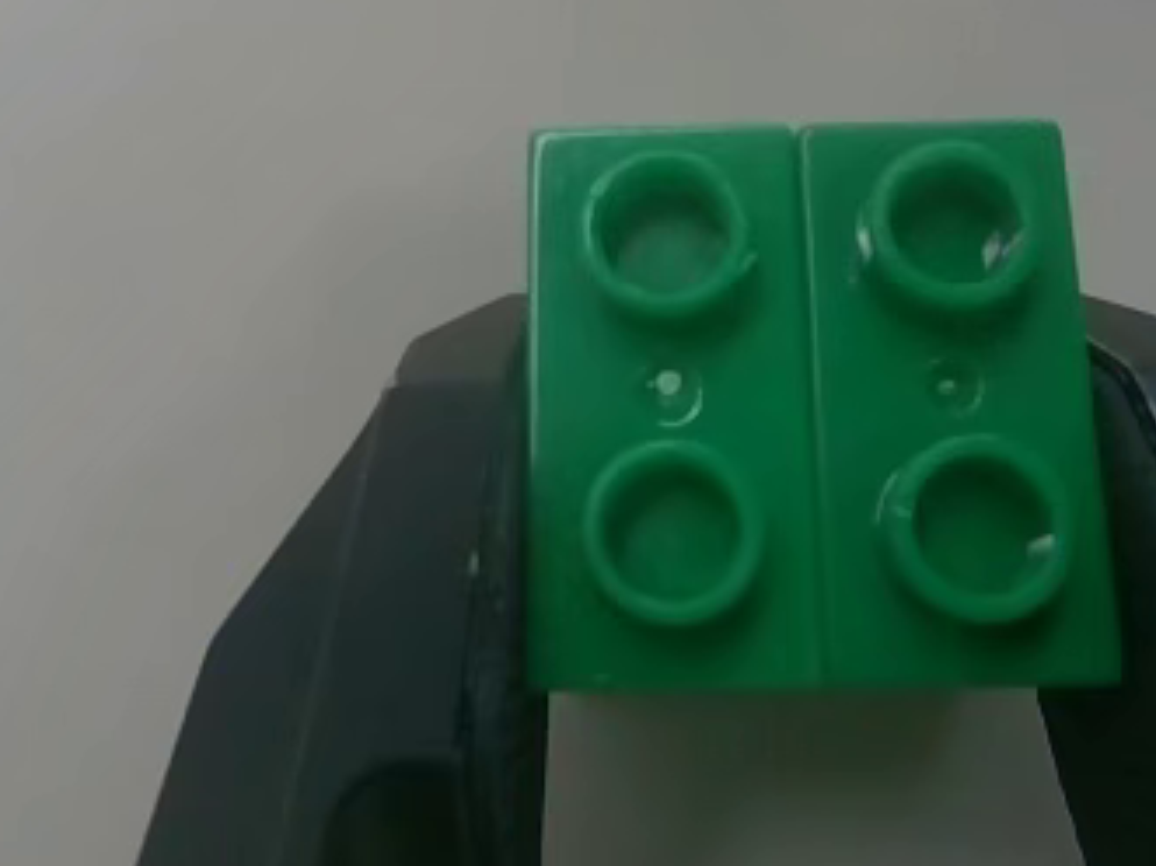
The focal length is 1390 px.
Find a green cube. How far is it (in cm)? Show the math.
Pixel: (815, 462)
Edges: (528, 412), (1087, 402)
Apparent span = sqrt((1087 - 528)^2 + (412 - 402)^2) = 559 px
Actual span ≈ 3.2 cm
Distance from the camera = focal length * actual span / apparent span = 1390 * 3.2 / 559 = 8.0 cm
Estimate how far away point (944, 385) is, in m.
0.079
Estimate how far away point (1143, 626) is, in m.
0.073
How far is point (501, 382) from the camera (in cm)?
7.9
